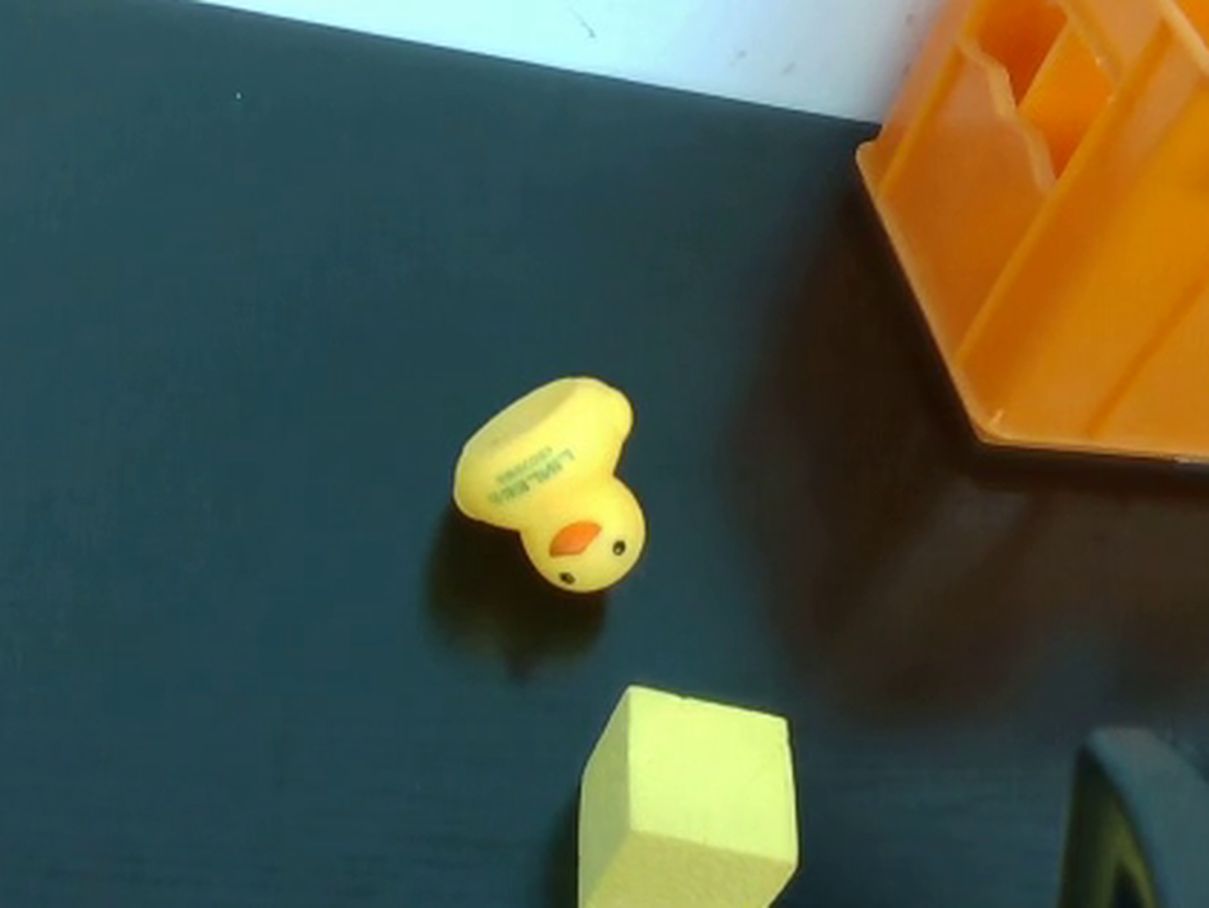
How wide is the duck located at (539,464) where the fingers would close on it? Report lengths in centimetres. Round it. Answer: roughly 5 cm
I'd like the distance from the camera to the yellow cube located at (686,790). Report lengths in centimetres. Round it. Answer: 36 cm.
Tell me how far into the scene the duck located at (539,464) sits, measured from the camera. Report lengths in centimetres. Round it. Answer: It's roughly 42 cm from the lens.
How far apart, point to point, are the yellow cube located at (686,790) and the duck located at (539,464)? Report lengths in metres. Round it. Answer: About 0.09 m, straight-line.
